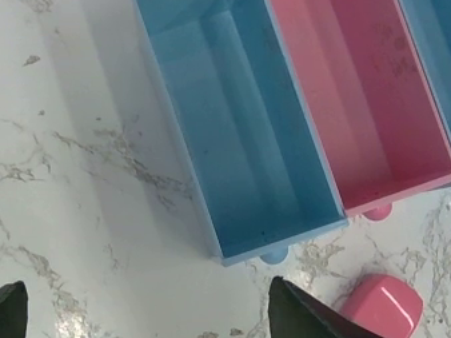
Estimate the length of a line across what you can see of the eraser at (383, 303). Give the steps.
True size ≈ 4.7 cm
Endpoints: (354, 287), (418, 323)
Size in the image = √((418 − 354)² + (323 − 287)²) = 73 px
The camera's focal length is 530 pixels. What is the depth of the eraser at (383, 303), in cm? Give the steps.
Distance from the camera = focal length × true size / size in the image = 530 × 4.7 / 73 = 34.1 cm
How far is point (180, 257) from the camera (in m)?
0.36
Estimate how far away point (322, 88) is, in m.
0.37
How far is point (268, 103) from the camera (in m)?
0.36
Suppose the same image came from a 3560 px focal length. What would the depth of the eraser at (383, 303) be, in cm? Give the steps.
Distance from the camera = focal length × true size / size in the image = 3560 × 4.7 / 73 = 229.2 cm
